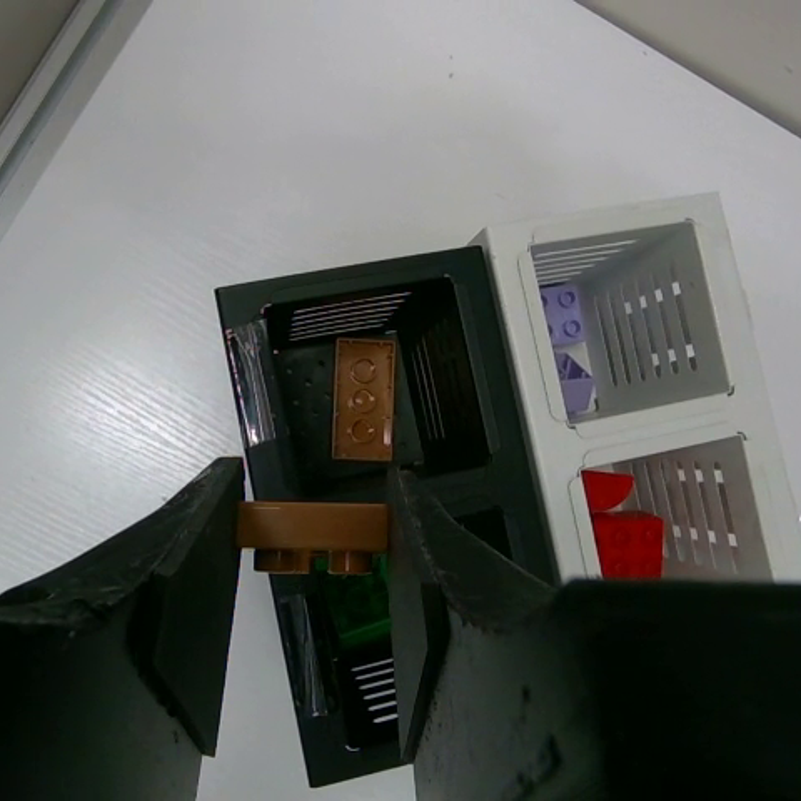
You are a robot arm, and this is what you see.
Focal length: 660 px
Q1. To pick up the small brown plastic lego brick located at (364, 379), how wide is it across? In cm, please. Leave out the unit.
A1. 3.1

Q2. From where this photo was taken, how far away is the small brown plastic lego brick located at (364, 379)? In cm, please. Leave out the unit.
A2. 34.6

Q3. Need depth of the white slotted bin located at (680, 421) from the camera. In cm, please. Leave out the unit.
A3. 26.6

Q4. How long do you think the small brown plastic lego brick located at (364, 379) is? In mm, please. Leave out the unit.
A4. 64

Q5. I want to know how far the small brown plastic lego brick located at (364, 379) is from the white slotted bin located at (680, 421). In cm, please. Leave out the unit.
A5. 15.1

